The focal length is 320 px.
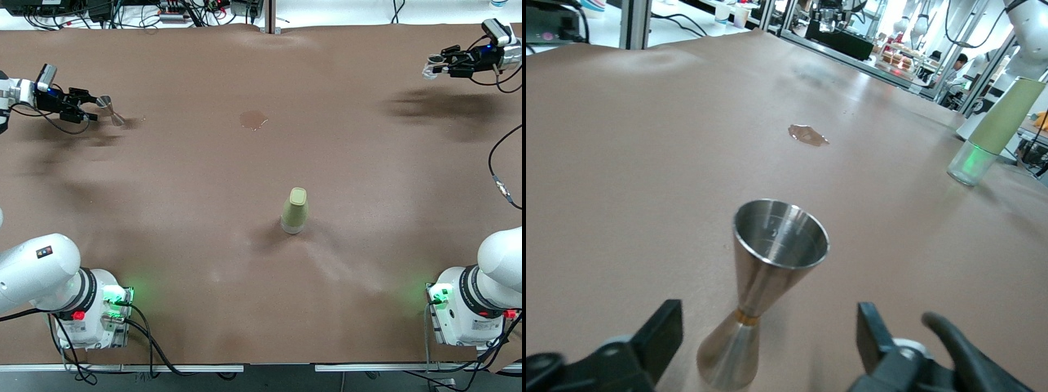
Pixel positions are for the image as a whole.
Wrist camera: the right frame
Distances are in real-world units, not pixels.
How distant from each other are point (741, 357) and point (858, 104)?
931mm

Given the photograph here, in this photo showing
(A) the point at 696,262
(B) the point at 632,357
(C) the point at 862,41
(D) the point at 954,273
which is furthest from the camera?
(C) the point at 862,41

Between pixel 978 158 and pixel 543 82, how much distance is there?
79.3 cm

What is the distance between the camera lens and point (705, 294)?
248 millimetres

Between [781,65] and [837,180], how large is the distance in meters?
0.768

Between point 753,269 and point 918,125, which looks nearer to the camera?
point 753,269

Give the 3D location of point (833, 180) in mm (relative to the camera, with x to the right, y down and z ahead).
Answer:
(69, -29, 494)

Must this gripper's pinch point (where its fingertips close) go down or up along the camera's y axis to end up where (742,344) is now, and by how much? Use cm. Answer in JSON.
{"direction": "down", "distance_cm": 3.0}

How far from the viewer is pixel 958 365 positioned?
9.8 centimetres

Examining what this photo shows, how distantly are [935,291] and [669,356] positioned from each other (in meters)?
0.306

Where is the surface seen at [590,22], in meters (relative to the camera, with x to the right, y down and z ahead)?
(-0.495, -0.437, 0.778)

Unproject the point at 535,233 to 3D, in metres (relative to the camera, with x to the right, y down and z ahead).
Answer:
(-0.195, 0.026, 0.240)

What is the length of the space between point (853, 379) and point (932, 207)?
38.7 centimetres

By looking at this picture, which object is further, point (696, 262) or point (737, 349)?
point (696, 262)

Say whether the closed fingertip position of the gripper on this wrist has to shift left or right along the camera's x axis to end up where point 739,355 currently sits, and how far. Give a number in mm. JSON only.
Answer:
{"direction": "left", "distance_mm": 22}

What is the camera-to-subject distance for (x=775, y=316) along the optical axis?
0.254 m

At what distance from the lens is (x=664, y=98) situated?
1.742ft

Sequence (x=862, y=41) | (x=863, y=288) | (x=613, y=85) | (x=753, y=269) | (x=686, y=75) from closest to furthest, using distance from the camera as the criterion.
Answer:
(x=753, y=269) → (x=863, y=288) → (x=613, y=85) → (x=686, y=75) → (x=862, y=41)

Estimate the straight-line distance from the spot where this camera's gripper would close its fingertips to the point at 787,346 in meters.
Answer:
0.087

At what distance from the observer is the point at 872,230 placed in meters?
0.413

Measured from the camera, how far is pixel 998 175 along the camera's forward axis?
2.915ft

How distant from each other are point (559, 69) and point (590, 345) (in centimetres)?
46.3

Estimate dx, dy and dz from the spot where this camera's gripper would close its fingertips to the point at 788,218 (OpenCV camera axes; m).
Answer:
(0.010, -0.052, 0.003)

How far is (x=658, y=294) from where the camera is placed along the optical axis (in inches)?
9.22

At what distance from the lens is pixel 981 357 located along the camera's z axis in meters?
0.100

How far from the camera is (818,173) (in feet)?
1.637

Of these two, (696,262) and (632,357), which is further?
(696,262)
